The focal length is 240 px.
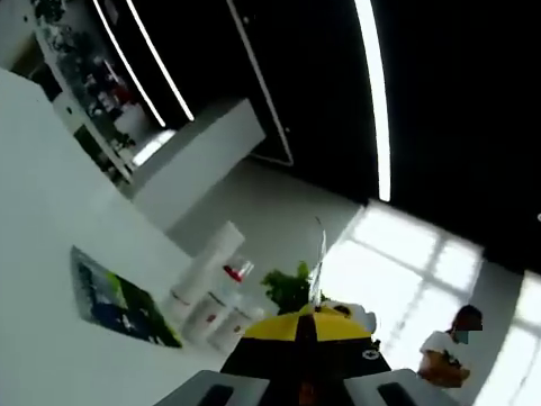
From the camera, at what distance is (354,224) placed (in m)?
2.899

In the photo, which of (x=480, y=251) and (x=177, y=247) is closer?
(x=177, y=247)

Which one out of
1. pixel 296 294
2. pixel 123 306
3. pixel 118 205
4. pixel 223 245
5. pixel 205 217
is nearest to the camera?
pixel 123 306

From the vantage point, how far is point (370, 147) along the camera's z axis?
253.7 centimetres

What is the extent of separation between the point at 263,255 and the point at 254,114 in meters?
1.958

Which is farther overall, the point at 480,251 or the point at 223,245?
the point at 480,251

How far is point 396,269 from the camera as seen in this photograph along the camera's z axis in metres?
2.328

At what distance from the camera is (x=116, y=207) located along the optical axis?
62.7 cm

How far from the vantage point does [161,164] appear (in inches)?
104.99

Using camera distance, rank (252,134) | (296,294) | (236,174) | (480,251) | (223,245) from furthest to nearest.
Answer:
(236,174) > (252,134) > (480,251) > (296,294) > (223,245)

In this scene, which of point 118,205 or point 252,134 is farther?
point 252,134

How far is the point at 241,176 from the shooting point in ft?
14.095

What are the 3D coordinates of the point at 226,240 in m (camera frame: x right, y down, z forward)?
(-0.073, 0.060, 0.386)

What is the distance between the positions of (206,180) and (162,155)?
683 mm

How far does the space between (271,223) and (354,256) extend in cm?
125.9

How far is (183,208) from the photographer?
9.797ft

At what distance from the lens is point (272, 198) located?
366.9 centimetres

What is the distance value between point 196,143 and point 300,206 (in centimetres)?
167.2

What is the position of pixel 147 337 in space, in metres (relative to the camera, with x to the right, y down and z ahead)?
(-0.145, 0.150, 0.214)

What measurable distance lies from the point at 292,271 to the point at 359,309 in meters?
2.609

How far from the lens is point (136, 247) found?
50.0 cm

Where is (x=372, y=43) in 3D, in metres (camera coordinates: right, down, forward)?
(0.704, -1.180, 1.339)

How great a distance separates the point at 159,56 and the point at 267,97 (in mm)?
2735
